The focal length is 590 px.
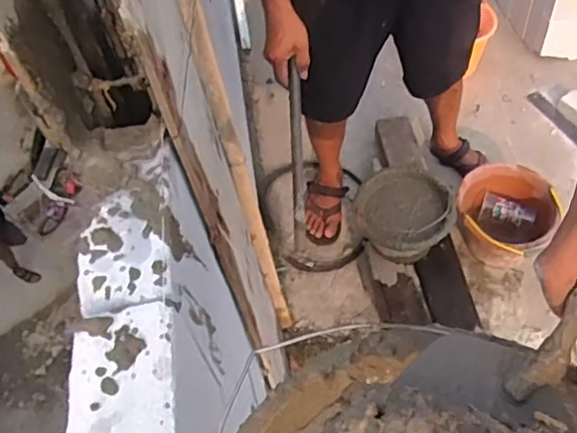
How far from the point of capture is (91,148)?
1.982 ft

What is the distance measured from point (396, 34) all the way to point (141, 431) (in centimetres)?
114.0

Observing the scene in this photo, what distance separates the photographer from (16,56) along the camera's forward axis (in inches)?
20.36

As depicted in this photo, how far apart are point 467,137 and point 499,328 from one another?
706 millimetres

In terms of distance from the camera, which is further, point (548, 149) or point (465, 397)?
point (548, 149)

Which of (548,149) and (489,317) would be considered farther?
(548,149)

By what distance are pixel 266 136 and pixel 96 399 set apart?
1.683 metres

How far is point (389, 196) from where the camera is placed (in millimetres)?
1560

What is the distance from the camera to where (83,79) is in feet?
2.057

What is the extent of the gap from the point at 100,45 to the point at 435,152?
1.451 metres

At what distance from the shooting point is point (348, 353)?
0.355 meters

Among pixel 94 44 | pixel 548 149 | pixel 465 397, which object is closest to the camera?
pixel 465 397

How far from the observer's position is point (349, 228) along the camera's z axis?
180.7 cm

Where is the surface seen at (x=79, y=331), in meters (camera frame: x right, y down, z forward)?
(-0.155, 0.087, 0.494)

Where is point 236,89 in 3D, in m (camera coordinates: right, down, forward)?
(-0.173, -0.440, 2.100)

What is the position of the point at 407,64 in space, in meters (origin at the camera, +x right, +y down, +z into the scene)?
(0.296, -0.380, 1.439)

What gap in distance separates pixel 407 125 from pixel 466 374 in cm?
174.5

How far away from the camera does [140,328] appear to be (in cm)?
49.4

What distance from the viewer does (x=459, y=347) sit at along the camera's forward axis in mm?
308

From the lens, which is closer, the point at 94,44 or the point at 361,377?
the point at 361,377

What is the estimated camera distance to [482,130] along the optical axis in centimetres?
202.0

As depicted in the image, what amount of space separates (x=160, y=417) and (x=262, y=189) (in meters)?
1.458

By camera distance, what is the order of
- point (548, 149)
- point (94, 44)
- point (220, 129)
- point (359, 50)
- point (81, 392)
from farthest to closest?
1. point (548, 149)
2. point (359, 50)
3. point (220, 129)
4. point (94, 44)
5. point (81, 392)
